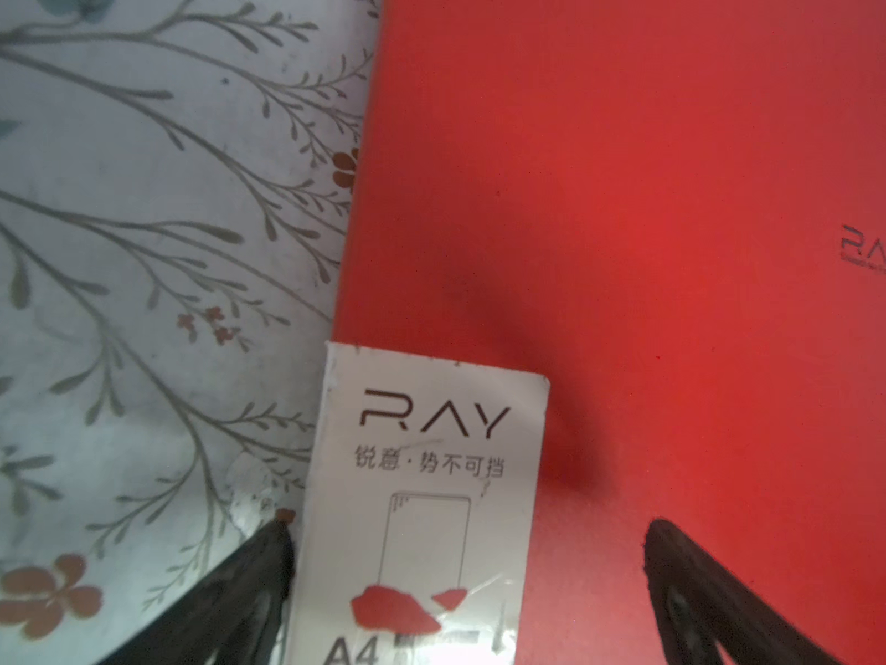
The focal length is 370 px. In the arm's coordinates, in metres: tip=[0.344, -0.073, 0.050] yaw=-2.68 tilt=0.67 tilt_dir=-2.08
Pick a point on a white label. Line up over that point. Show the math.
White label: at (410, 580)
Spot straight below the gripper: (469, 545)
Gap right in the image ≈ -0.015 m
Gap up in the image ≈ -0.004 m
Image right, in the arm's axes = (cos(yaw), sin(yaw)) = (cos(-2.68), sin(-2.68)) = (-0.895, -0.445)
Image up, in the arm's axes = (-sin(yaw), cos(yaw)) = (0.445, -0.895)
Move = gap right · image right + gap up · image up = -0.015 · (-0.895, -0.445) + (-0.004) · (0.445, -0.895) = (0.012, 0.010) m
New position = tip + move = (0.344, -0.073) + (0.012, 0.010) = (0.356, -0.063) m
Length of the move = √(0.012² + 0.010²) = 0.016 m
Lined up before the move (within 0.02 m)? 0.016 < 0.02, so yes
